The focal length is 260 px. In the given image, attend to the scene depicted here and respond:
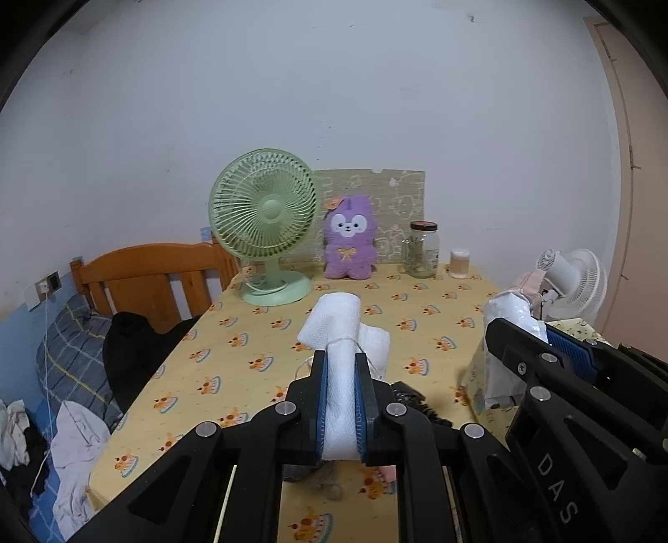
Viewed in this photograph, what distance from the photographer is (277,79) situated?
0.524 meters

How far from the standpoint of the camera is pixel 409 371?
0.343 meters

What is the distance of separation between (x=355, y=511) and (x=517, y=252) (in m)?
0.890

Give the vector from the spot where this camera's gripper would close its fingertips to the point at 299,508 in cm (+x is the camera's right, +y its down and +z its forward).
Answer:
(-3.4, 16.3, 4.1)

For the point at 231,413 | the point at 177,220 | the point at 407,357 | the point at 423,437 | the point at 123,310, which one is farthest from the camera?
the point at 123,310

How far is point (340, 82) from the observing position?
532mm

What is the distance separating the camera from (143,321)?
66.7 centimetres

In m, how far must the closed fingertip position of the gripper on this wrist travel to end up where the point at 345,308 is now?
0.027

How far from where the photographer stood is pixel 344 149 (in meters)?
0.622

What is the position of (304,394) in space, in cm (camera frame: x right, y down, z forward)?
(-1.2, 3.7, 8.9)

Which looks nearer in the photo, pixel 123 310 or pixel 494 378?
pixel 494 378

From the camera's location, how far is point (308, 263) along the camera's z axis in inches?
29.61

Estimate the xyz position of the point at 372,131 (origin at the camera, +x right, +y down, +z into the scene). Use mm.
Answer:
(97, -438, 598)

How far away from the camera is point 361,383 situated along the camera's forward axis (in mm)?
94

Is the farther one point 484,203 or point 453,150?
point 484,203

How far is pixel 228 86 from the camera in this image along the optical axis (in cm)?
52.2

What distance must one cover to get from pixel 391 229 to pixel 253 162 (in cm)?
44.7

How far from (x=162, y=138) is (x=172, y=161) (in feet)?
0.326

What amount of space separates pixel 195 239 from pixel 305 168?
1.583ft

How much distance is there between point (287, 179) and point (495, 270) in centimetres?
71.8

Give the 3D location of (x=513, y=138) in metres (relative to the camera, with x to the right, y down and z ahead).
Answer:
(0.562, -0.488, 0.565)

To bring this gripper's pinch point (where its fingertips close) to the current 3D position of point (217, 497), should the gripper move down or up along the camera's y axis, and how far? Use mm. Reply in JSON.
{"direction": "down", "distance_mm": 23}

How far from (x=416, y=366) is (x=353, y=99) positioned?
66.7 cm

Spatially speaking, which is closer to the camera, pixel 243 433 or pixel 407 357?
pixel 243 433

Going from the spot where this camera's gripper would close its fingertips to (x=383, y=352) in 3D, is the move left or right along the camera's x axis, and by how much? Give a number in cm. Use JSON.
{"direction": "right", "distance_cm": 2.9}

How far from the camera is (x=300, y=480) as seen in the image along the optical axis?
20.1 centimetres

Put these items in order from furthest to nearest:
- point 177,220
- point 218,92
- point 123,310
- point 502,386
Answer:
1. point 123,310
2. point 177,220
3. point 218,92
4. point 502,386
